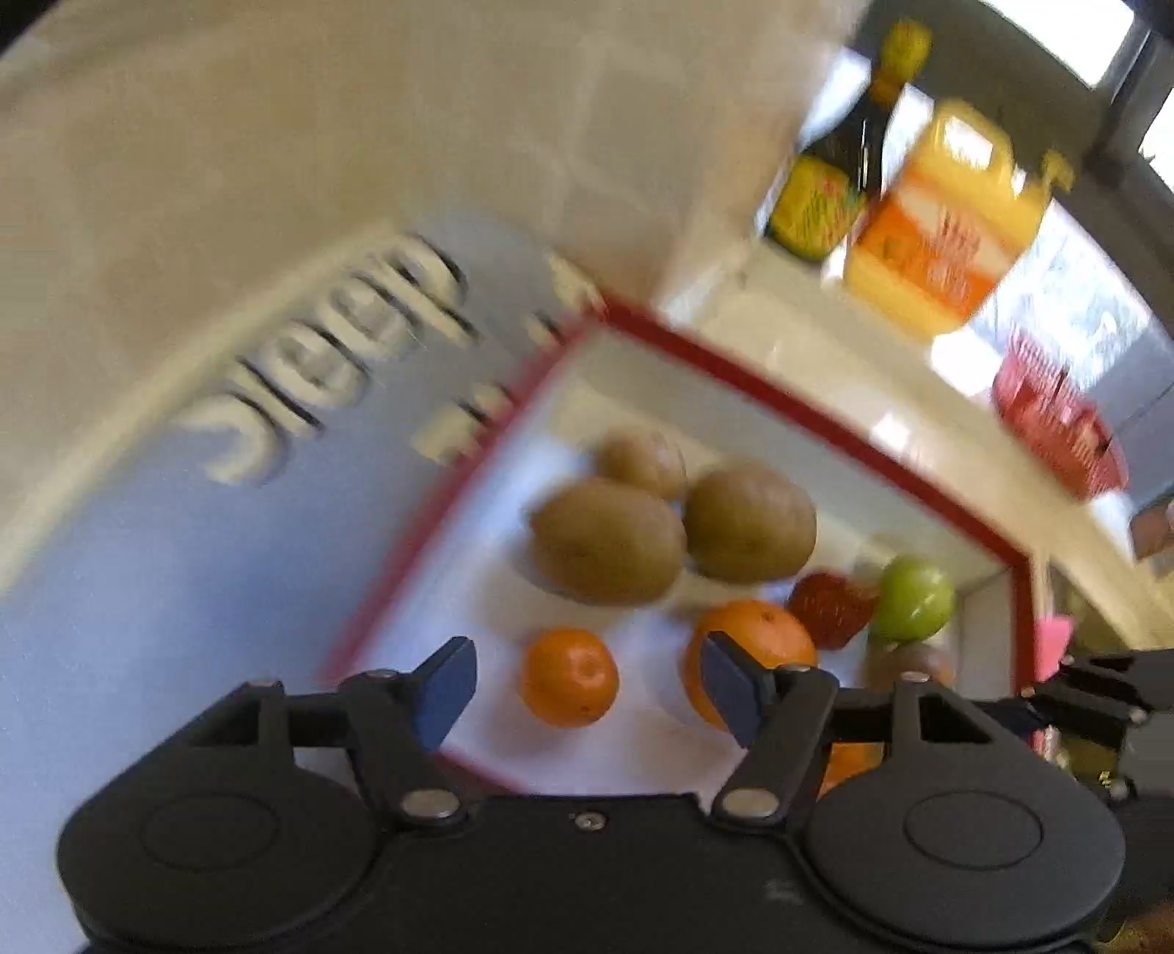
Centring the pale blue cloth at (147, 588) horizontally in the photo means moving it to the right.
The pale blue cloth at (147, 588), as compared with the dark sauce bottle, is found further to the left in the image.
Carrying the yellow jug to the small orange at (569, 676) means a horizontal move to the left in the frame.
